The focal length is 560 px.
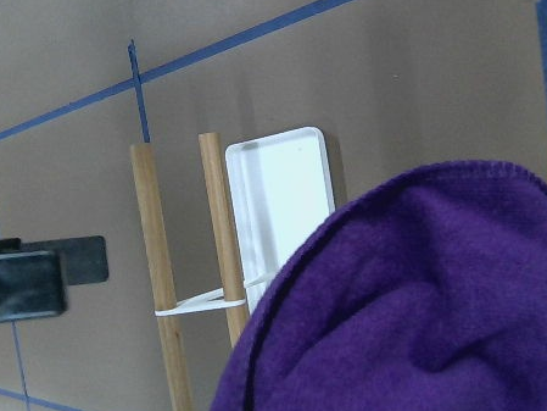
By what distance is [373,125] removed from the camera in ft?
1.408

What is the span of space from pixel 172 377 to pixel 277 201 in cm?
17.3

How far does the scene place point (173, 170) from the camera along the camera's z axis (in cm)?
59.0

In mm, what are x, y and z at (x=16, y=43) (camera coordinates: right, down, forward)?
(-342, -216, 767)

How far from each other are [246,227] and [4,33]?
1.635 feet

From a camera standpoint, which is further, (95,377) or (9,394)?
(9,394)

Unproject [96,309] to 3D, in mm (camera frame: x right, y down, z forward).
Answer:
(-227, 133, 725)

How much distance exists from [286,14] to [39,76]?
413 millimetres

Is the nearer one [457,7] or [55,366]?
[457,7]

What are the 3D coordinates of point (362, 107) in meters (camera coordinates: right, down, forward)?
(0.068, -0.075, 0.434)

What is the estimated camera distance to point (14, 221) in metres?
0.841

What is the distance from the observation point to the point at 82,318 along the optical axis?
0.753 m

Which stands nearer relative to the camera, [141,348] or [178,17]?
[178,17]

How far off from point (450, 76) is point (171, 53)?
0.966ft

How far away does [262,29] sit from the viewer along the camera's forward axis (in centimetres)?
48.9

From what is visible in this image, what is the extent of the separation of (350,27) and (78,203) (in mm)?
439

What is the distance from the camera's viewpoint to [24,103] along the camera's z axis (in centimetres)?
77.4

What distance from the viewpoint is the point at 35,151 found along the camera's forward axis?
773 millimetres

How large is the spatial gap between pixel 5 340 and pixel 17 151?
33.0 cm

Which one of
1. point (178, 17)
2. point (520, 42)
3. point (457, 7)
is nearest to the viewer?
point (520, 42)

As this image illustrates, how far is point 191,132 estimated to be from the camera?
1.850 feet

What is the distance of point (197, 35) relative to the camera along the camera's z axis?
1.774 ft

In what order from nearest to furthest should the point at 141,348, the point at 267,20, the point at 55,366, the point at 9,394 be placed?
the point at 267,20 < the point at 141,348 < the point at 55,366 < the point at 9,394
